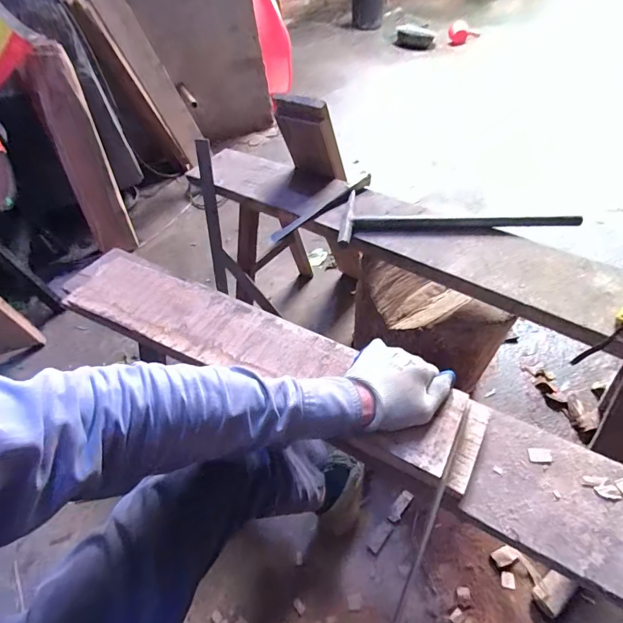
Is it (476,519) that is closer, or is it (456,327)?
(476,519)

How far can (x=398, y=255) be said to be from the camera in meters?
0.68

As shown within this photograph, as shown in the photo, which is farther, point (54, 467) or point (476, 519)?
point (476, 519)

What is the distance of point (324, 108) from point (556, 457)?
0.68 meters

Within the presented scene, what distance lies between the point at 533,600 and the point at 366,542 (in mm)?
314

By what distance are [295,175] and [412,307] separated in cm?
40.9

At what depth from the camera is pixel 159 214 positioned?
1.69 metres

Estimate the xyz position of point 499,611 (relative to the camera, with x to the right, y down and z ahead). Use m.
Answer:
(0.347, 0.553, 0.702)

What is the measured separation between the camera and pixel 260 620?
72.6cm

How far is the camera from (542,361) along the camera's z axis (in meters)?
1.04

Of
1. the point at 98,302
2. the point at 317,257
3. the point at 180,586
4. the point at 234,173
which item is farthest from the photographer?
the point at 317,257

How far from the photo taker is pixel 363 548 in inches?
31.08

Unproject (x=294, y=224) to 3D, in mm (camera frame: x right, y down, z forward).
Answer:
(-34, -175, 764)

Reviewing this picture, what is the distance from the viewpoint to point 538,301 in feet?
1.88

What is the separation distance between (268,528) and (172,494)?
440 mm

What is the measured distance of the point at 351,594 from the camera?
0.74 metres

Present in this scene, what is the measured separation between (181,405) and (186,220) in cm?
136.6

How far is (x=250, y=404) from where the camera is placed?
0.36m

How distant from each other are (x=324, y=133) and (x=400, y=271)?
32.9 centimetres

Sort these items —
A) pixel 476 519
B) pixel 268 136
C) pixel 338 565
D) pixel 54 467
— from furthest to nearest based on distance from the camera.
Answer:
1. pixel 268 136
2. pixel 338 565
3. pixel 476 519
4. pixel 54 467

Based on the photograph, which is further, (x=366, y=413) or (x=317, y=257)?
(x=317, y=257)

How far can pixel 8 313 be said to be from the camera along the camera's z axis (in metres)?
1.13

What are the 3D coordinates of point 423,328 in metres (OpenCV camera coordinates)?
(0.221, 0.035, 0.756)
